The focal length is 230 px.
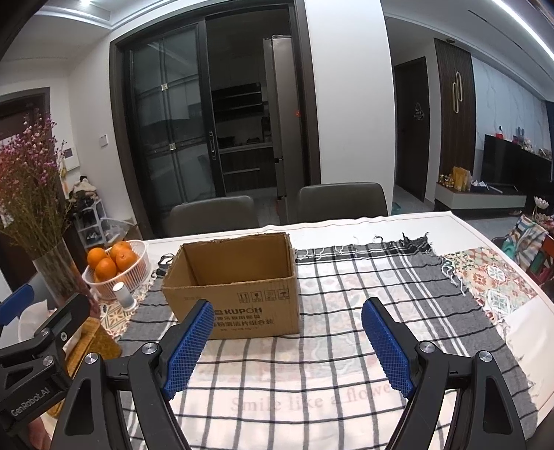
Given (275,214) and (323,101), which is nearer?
(323,101)

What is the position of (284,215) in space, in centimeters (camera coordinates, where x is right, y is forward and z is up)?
(6.6, 200.7, 8.8)

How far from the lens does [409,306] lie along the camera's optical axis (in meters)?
0.415

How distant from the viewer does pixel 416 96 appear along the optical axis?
2434 millimetres

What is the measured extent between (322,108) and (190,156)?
1.037 m

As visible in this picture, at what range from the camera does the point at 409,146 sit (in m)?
2.945

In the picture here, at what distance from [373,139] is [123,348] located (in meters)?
1.768

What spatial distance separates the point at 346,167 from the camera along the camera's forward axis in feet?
5.129

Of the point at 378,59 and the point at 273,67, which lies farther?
the point at 273,67

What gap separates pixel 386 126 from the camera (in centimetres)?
141.6

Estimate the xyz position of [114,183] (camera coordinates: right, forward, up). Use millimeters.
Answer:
(-1399, 1573, 379)

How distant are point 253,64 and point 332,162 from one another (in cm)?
263.0

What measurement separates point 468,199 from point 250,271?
275.9 cm

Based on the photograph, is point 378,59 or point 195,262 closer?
point 195,262

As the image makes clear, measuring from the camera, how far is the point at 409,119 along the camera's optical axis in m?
2.813

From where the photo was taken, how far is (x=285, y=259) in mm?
494

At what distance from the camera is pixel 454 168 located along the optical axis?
2048 millimetres

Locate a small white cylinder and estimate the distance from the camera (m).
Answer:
(120, 294), 0.471 m
